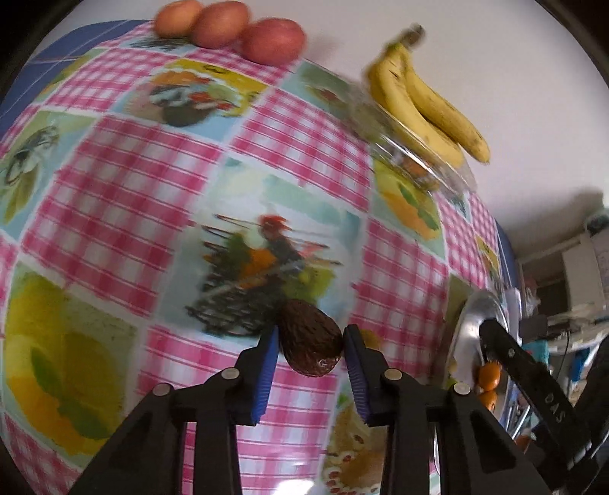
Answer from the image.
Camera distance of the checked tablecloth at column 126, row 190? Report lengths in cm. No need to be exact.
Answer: about 11cm
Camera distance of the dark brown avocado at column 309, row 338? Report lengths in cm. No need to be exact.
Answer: about 12cm
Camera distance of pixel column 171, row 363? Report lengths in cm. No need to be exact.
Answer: about 10cm
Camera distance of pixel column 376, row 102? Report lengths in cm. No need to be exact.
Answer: about 17cm
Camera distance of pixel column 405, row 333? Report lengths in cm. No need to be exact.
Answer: about 19cm
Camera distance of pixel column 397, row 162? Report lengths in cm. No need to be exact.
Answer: about 23cm
